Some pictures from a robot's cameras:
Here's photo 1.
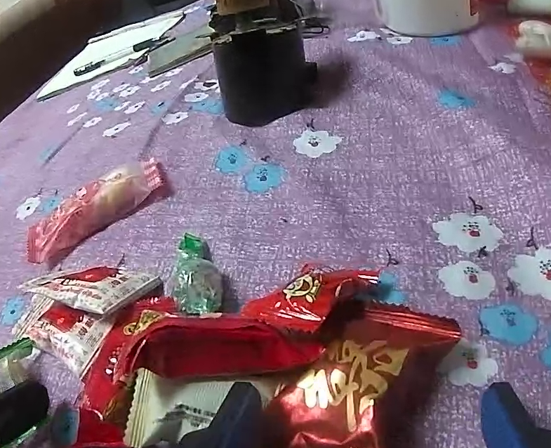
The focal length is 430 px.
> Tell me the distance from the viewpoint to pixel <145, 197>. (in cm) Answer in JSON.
{"estimate_cm": 24.2}
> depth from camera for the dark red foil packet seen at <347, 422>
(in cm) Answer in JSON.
{"estimate_cm": 10.2}
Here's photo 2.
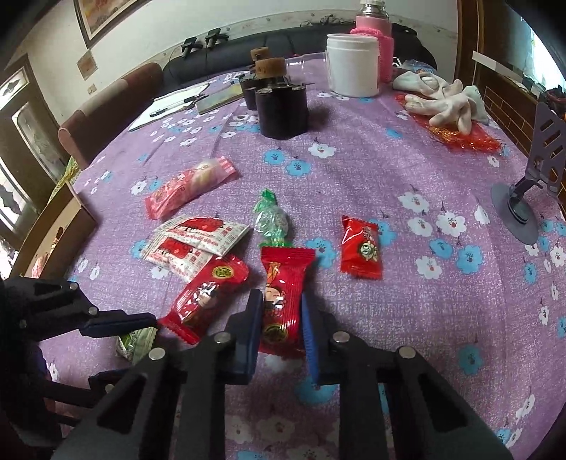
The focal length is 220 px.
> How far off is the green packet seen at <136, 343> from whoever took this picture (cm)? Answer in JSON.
{"estimate_cm": 10.9}
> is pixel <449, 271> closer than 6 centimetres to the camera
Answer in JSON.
{"estimate": false}
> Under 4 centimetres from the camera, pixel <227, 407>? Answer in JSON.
{"estimate": false}
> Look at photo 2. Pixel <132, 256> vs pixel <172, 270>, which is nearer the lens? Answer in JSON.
{"estimate": "pixel <172, 270>"}
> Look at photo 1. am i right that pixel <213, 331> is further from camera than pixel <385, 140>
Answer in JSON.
{"estimate": false}
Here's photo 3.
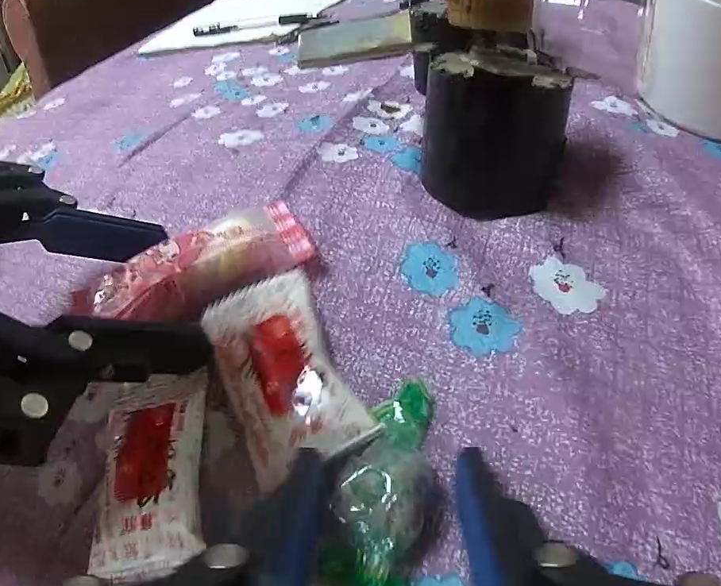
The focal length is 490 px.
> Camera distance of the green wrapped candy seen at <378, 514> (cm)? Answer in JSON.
{"estimate_cm": 11.0}
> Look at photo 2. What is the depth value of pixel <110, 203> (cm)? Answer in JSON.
{"estimate_cm": 23.3}
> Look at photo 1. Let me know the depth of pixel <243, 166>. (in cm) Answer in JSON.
{"estimate_cm": 24.1}
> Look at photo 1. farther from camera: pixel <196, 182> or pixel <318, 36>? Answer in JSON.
{"estimate": "pixel <318, 36>"}
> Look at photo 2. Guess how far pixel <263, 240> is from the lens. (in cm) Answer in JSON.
{"estimate_cm": 15.7}
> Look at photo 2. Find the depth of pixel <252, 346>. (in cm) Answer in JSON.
{"estimate_cm": 7.7}
